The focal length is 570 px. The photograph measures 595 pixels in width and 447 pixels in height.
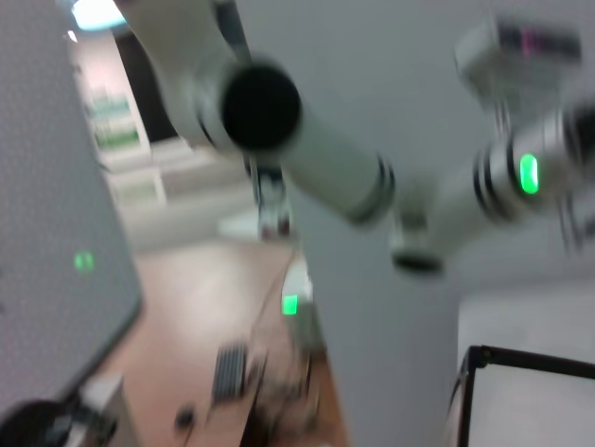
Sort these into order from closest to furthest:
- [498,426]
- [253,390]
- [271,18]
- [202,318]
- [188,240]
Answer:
1. [498,426]
2. [271,18]
3. [253,390]
4. [202,318]
5. [188,240]

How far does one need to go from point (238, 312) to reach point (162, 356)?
1.053ft

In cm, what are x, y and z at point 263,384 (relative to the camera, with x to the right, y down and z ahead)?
(-9.6, 45.7, 162.7)

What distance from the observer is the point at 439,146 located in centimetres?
62.8

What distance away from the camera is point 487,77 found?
0.593 metres

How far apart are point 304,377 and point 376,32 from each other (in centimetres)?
119.2

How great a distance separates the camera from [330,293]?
69.8cm

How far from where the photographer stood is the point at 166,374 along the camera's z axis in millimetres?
1832

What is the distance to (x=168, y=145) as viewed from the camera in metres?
3.759

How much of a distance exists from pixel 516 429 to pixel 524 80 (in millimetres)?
342

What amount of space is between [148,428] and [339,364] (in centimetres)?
104.5

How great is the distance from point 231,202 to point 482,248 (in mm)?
2646

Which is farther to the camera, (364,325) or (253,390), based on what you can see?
(253,390)

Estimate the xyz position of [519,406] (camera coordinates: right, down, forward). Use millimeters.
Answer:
(184, 152, 476)

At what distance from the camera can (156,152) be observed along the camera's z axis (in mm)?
3792

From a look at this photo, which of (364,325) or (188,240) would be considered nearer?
(364,325)

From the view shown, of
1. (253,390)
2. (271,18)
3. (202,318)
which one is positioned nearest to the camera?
(271,18)

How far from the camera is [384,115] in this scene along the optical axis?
0.627 m

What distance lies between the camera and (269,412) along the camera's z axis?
1.506 meters

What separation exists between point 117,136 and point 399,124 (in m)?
3.458

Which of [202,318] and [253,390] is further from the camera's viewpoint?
[202,318]

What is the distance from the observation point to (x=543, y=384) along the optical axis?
1.630 feet

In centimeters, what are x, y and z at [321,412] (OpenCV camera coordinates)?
(6.0, 47.8, 145.2)
